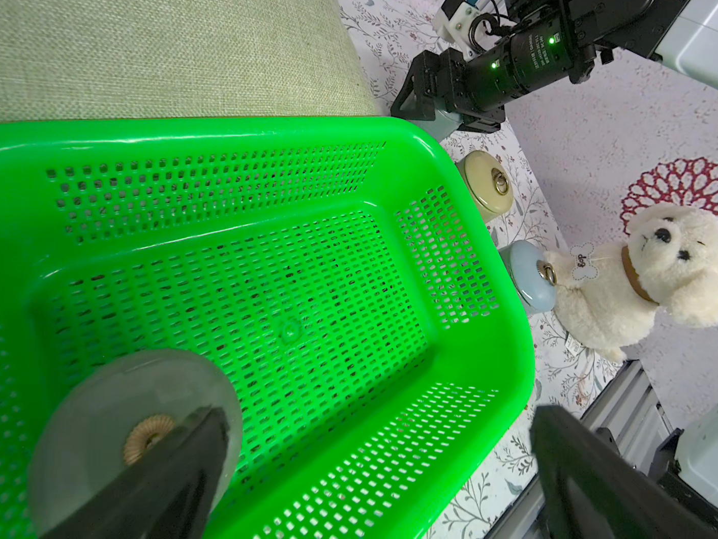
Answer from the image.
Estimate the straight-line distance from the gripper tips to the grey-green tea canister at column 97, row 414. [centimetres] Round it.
13cm
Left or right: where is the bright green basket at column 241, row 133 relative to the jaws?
left
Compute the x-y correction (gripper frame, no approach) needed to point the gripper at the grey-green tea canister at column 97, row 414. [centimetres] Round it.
left 12cm, then down 4cm
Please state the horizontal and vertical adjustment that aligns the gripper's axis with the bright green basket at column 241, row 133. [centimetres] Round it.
left 10cm, then up 4cm
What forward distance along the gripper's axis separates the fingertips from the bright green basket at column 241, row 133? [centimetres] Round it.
17cm
